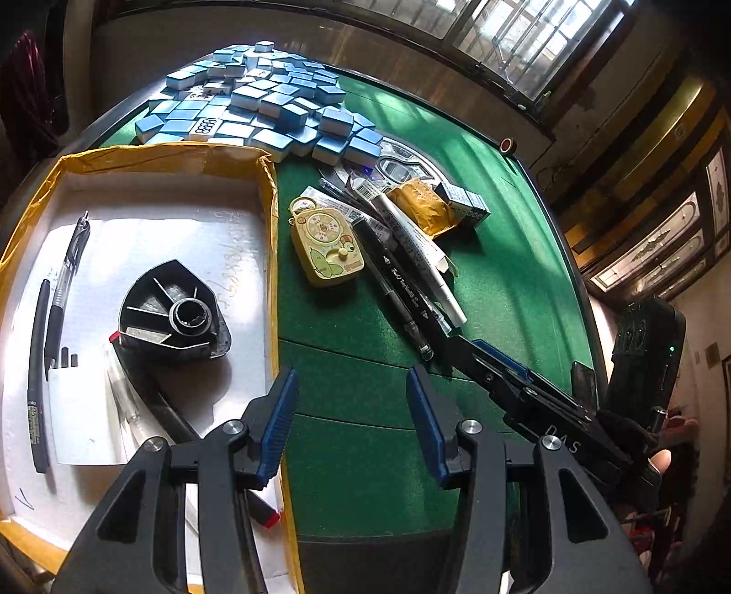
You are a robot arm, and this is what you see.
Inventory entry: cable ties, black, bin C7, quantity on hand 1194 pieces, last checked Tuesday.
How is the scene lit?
Daylight from a window, with dim surroundings
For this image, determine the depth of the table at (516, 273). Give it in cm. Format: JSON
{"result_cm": 34.8}
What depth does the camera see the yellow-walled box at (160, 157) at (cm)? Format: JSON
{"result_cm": 18.0}
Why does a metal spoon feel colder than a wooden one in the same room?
Metal conducts heat away from your hand faster than wood does.
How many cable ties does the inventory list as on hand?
The inventory lists 1194 pieces on hand.
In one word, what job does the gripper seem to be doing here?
Sorting
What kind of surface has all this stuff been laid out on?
Everything is on a green tabletop with a dark rim.
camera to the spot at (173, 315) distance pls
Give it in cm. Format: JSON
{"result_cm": 12.9}
